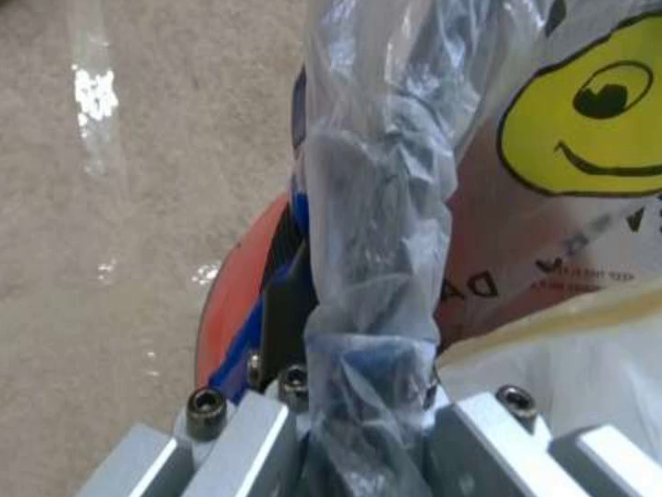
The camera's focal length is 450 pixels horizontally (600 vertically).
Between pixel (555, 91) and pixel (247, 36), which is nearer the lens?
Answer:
Pixel (555, 91)
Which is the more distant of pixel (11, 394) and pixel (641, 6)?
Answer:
Pixel (11, 394)
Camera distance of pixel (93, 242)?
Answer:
Approx. 443 mm
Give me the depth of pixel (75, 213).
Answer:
Approx. 444 mm
